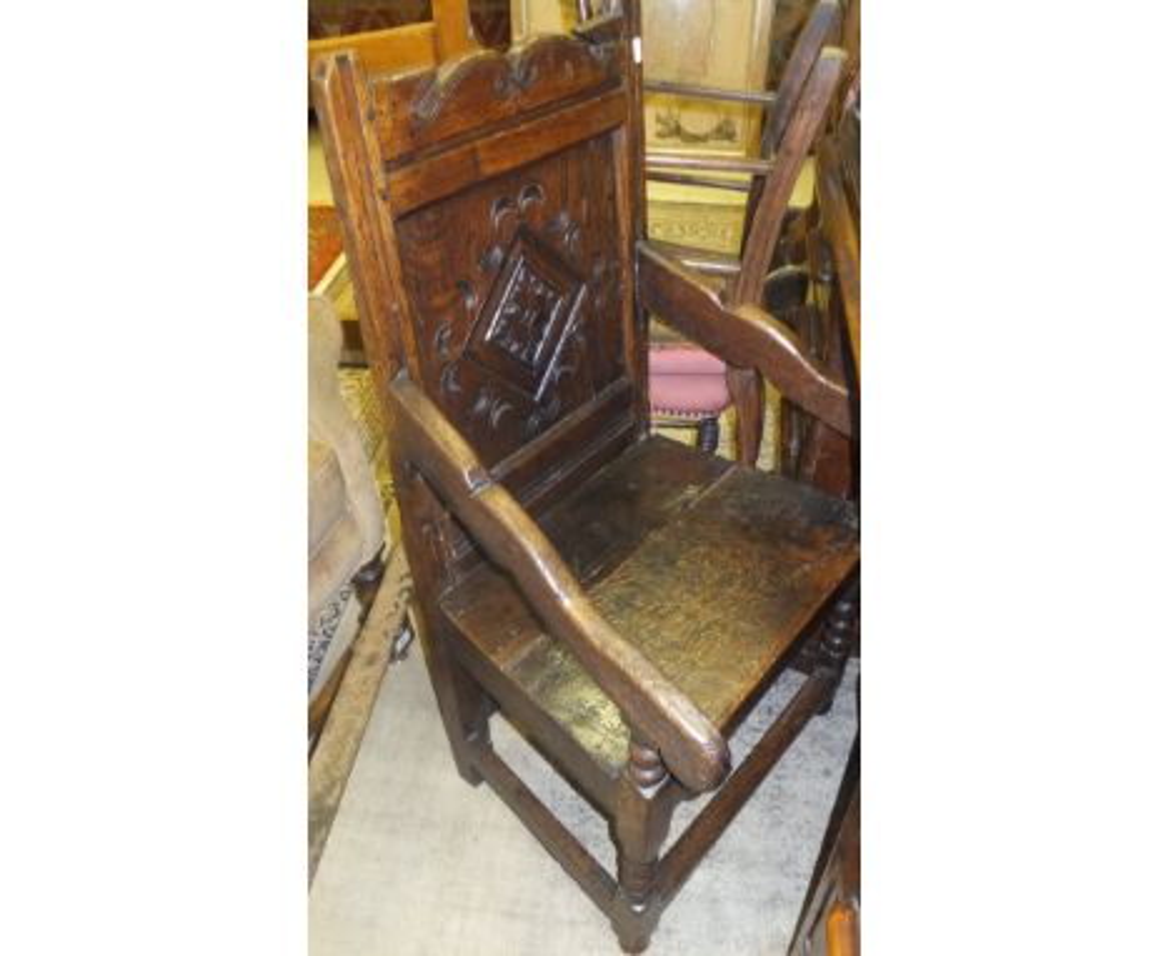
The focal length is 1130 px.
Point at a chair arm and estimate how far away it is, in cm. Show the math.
Location: (556, 589)
Edges: (391, 384), (716, 784)
Size in the image = sqrt((716 - 391)**2 + (784 - 384)**2) = 515 px
Physical size ~ 53.0 cm
Distance from the camera = focal length * physical size / size in the image = 1130 * 53.0 / 515 = 116.3 cm
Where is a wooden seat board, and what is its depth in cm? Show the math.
Location: (669, 584)
Edges: (494, 659), (854, 509)
Size in the image = sqrt((854 - 494)**2 + (659 - 509)**2) = 390 px
Physical size ~ 50.6 cm
Distance from the camera = focal length * physical size / size in the image = 1130 * 50.6 / 390 = 146.6 cm
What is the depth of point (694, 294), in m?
1.514
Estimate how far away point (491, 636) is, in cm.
140.7
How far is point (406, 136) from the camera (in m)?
1.140
